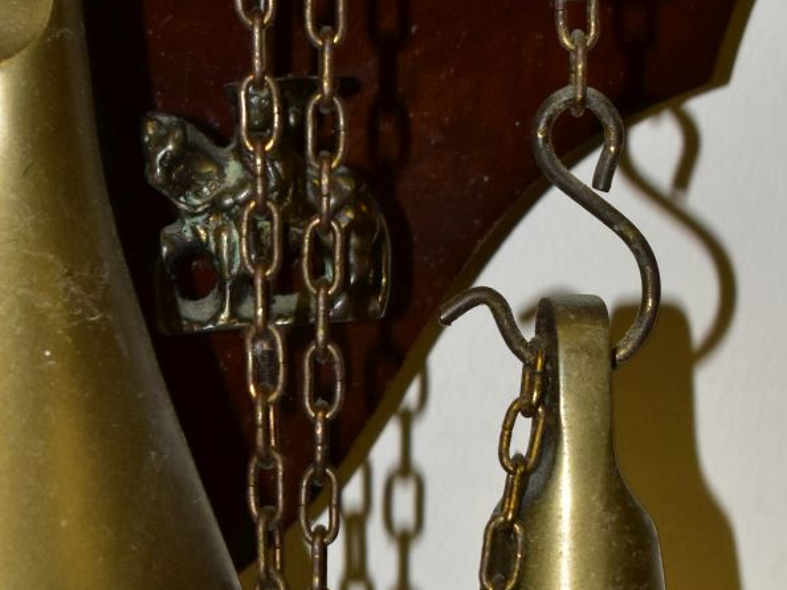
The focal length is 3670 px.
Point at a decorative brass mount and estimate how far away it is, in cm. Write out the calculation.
Location: (215, 222)
Opposite edges: (149, 182), (390, 280)
Apparent span = √((390 - 149)² + (280 - 182)²) = 260 px
Physical span ≈ 3.6 cm
Distance = focal length × physical span / apparent span = 3670 × 3.6 / 260 = 50.8 cm
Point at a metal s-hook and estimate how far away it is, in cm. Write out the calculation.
Location: (602, 203)
Opposite edges: (561, 89), (647, 334)
Apparent span = √((647 - 561)² + (334 - 89)²) = 260 px
Physical span ≈ 3.3 cm
Distance = focal length × physical span / apparent span = 3670 × 3.3 / 260 = 46.6 cm
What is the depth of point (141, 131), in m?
0.514
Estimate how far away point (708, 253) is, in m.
0.559
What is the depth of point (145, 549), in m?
0.456
